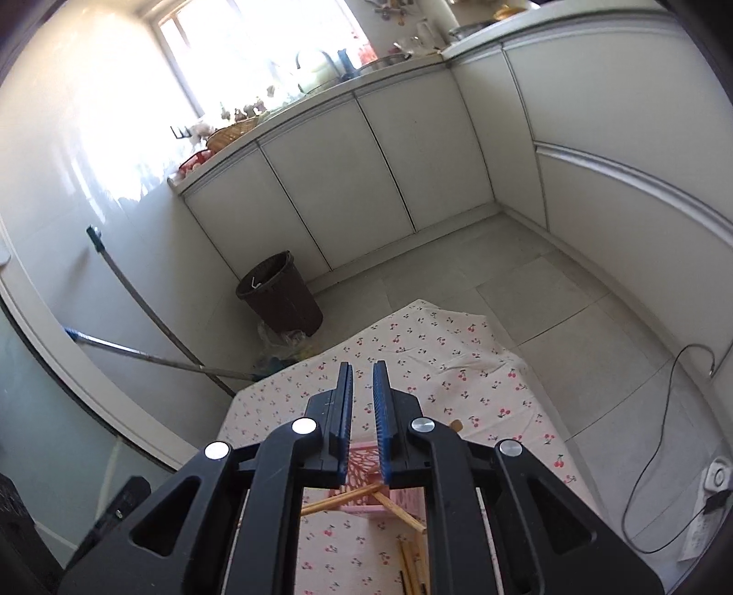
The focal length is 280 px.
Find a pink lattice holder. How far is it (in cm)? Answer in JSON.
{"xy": [362, 472], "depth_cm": 26.7}
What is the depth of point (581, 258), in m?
0.703
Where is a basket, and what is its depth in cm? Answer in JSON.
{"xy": [227, 135], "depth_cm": 92.7}
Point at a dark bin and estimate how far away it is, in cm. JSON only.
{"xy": [273, 288], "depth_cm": 93.5}
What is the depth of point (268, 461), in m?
0.060
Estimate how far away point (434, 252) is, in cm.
117.2
